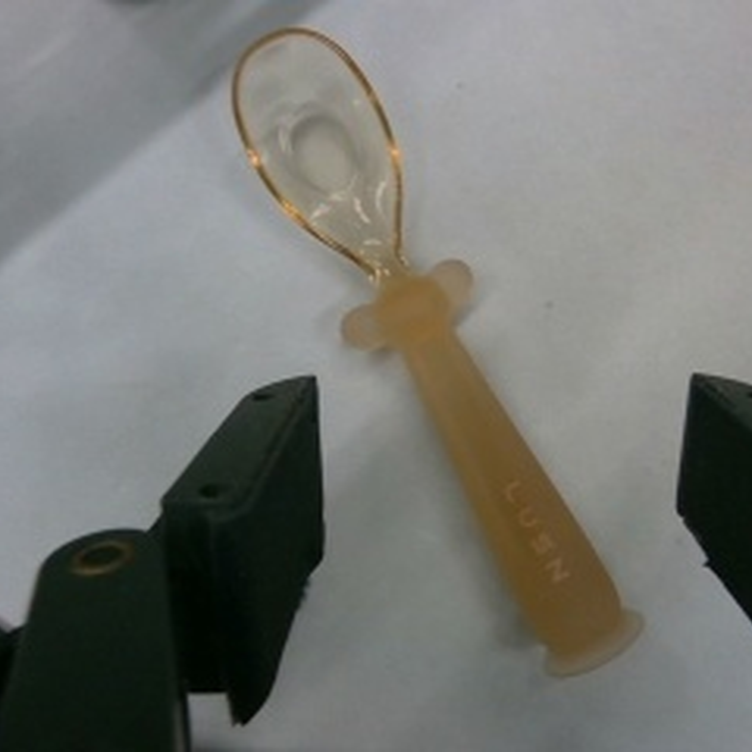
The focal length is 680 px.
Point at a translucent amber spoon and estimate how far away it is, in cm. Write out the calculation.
Position in the image: (318, 133)
Endpoints: (266, 40), (596, 666)
Size in the image = sqrt((596 - 266)**2 + (666 - 40)**2) = 708 px
Actual size ~ 14.0 cm
Depth = focal length * actual size / size in the image = 680 * 14.0 / 708 = 13.4 cm
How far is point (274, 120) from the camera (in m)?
0.139
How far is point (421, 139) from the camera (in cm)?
14.2
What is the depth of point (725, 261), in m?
0.147
